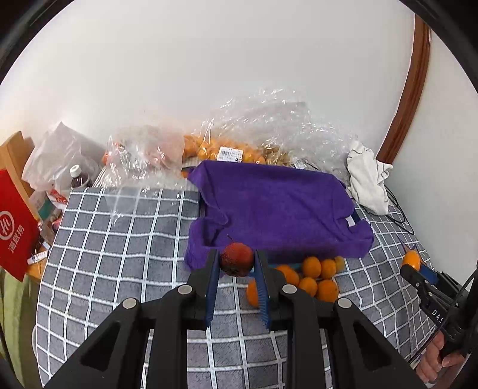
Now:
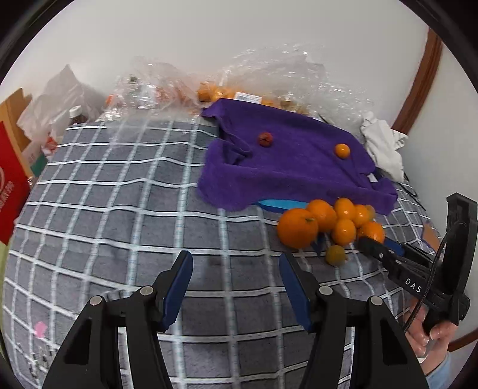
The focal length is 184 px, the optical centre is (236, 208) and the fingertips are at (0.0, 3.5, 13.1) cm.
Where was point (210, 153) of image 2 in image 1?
[193, 231]
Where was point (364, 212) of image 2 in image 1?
[330, 266]
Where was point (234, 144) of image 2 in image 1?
[213, 218]
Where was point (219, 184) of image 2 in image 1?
[201, 256]
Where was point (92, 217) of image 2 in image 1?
[106, 285]
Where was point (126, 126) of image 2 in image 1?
[122, 196]
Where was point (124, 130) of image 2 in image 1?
[121, 200]
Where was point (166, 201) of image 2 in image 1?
[161, 273]
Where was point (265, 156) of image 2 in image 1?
[242, 219]
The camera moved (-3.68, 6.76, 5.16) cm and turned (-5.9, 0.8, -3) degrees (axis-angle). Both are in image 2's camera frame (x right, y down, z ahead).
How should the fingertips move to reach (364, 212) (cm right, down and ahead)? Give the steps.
Match in image 1: (330, 266)
Lens distortion: too large to triangulate
Depth ≈ 21.3 cm
Right of the camera ≈ 17.9 cm
Down from the camera ≈ 0.6 cm
Offset = (right, down, depth) − fingertips = (17.9, 0.6, 21.3) − (0.0, 3.5, 13.1) = (17.9, -2.9, 8.2) cm
Would closing now pinch that exact spot? no
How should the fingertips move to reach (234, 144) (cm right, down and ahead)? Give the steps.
Match in image 1: (213, 218)
Lens distortion: small
Without the rotation = (213, 218) rotated by (5.9, -0.8, 3) degrees = (210, 198)
Parallax in y = 198 − 144 = 54 px
Pixels from centre = 198 − 208 = -10 px
Depth = (focal length × move down − pixels from centre × move ahead) / parallax = (184 × 6.76 − (-10) × 5.16) / 54 = (1243.84 − (-51.6)) / 54 = 1295.44 / 54 = 24.0 cm
Right of the camera ≈ -0.2 cm
Down from the camera ≈ -8.6 cm
Offset = (right, down, depth) − fingertips = (-0.2, -8.6, 24.0) − (0.0, 3.5, 13.1) = (-0.2, -12.1, 10.9) cm
Would closing now pinch that exact spot? no
